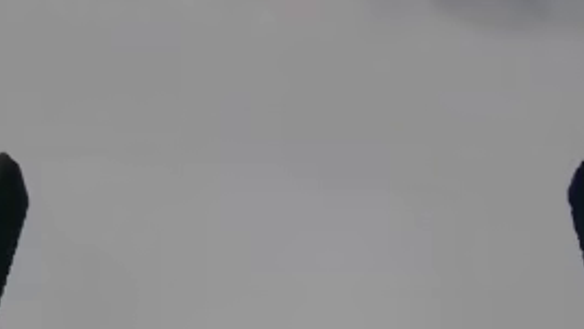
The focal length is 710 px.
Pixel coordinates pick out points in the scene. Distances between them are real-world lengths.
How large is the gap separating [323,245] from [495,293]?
0.073 m

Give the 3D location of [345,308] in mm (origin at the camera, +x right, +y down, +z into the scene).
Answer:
(21, 57, 278)

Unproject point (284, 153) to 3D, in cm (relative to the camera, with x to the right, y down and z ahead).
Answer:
(-0.4, -0.5, 35.0)

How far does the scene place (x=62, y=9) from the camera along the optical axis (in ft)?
1.442

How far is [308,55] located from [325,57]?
1.0 centimetres

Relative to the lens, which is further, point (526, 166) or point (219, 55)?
point (219, 55)

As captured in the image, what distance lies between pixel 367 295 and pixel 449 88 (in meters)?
0.167

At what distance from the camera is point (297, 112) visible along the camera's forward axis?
1.237 feet

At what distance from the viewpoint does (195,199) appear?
318mm

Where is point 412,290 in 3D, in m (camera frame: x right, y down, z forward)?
(0.048, 0.051, 0.288)

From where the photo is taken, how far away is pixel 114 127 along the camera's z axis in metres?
0.353

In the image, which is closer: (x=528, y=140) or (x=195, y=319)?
(x=195, y=319)

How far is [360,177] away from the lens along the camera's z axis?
0.340 m

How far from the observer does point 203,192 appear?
32.2cm

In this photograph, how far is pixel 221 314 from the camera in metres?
0.269

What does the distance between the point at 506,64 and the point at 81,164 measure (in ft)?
0.837

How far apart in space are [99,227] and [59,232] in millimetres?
17

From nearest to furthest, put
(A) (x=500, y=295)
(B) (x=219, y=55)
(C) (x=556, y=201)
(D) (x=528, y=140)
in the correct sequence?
1. (A) (x=500, y=295)
2. (C) (x=556, y=201)
3. (D) (x=528, y=140)
4. (B) (x=219, y=55)

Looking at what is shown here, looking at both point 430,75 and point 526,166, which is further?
point 430,75

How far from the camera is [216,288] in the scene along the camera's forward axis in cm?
27.8

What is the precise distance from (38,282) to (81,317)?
0.085ft

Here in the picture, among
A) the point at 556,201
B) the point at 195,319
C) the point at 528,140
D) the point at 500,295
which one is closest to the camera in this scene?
the point at 195,319

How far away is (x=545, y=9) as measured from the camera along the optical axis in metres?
0.491
